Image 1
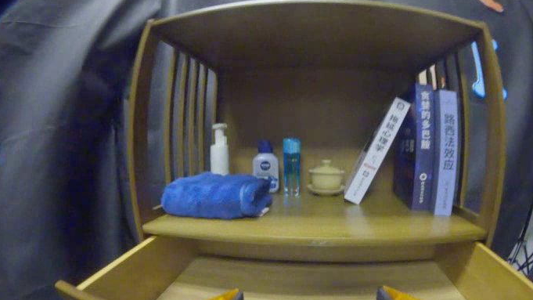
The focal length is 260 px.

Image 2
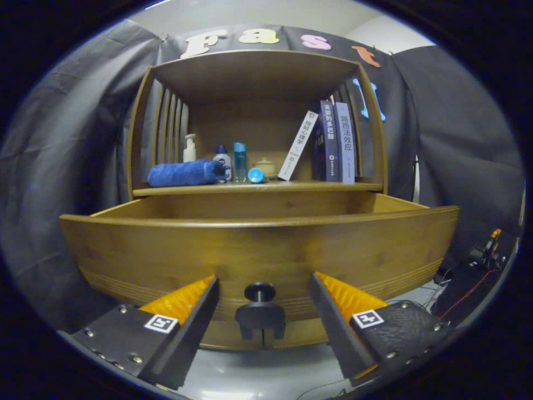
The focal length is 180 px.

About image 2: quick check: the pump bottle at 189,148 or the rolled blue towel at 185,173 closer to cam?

The rolled blue towel is nearer.

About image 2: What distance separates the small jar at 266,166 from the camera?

About 0.553 m.

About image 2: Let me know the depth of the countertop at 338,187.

0.334 m from the camera.

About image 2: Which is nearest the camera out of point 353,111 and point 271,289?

point 271,289

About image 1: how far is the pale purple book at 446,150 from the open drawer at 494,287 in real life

Looks like 0.268 m.

